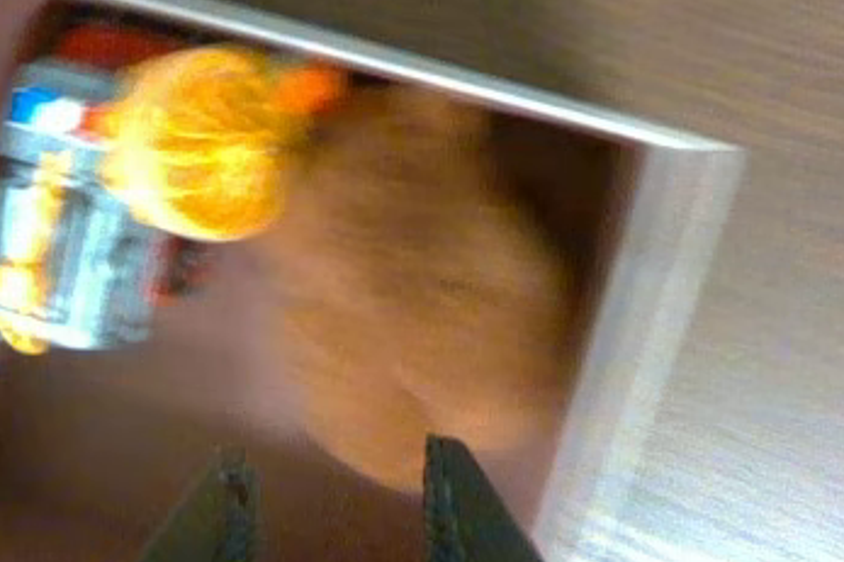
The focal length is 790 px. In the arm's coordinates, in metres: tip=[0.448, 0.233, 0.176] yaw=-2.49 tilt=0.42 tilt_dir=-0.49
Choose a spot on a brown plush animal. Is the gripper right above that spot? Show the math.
Brown plush animal: pixel (424, 283)
Going straight down, the gripper lands at: (394, 317)
Error right in the picture ≈ 0.007 m
Error up in the picture ≈ 0.010 m
Picture right, in the arm's axes = (cos(yaw), sin(yaw)) = (cos(-2.49), sin(-2.49)) = (-0.795, -0.606)
Picture up, in the arm's axes = (-sin(yaw), cos(yaw)) = (0.606, -0.795)
Move = error right * picture right + error up * picture up = 0.007 * (-0.795, -0.606) + 0.010 * (0.606, -0.795) = (0.000, -0.012) m
Target = tip + move = (0.448, 0.233) + (0.000, -0.012) = (0.448, 0.221) m
Distance to move = sqrt(0.000^2 + (-0.012)^2) = 0.012 m
Lined up (within 0.02 m)? 0.012 < 0.02, so yes
